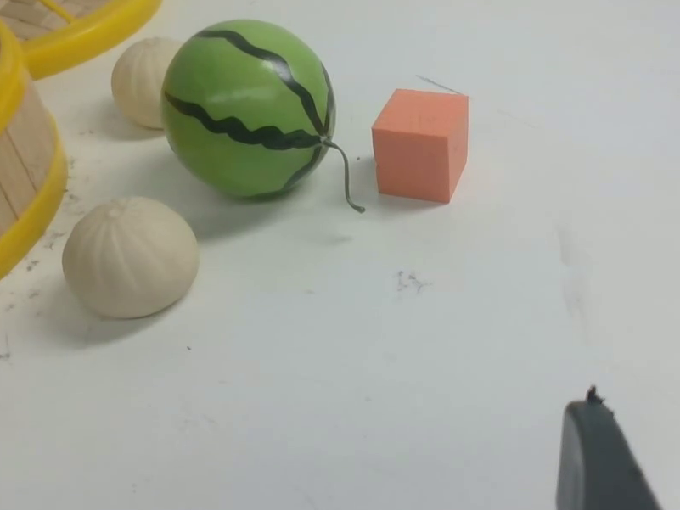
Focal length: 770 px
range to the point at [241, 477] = 0.255 m
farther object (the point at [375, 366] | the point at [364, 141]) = the point at [364, 141]
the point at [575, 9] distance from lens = 0.459 m
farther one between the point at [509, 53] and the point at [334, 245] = the point at [509, 53]
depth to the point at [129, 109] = 0.411 m
